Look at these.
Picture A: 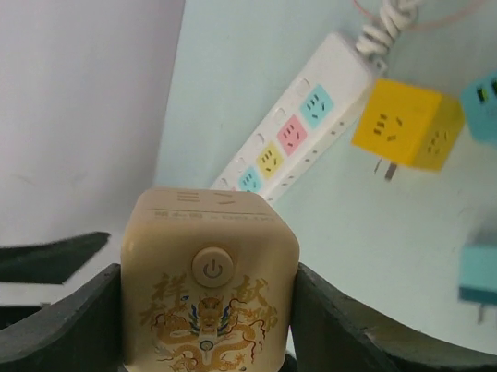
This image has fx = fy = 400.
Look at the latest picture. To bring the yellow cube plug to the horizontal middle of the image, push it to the left.
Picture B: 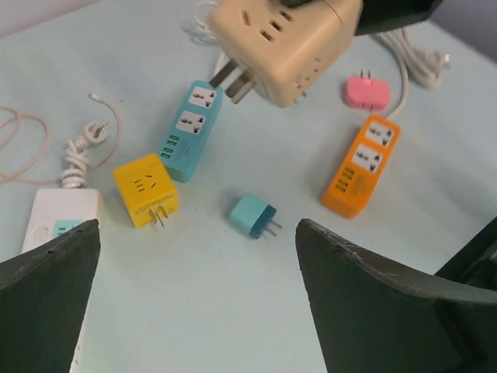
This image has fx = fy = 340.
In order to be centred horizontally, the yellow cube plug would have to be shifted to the right.
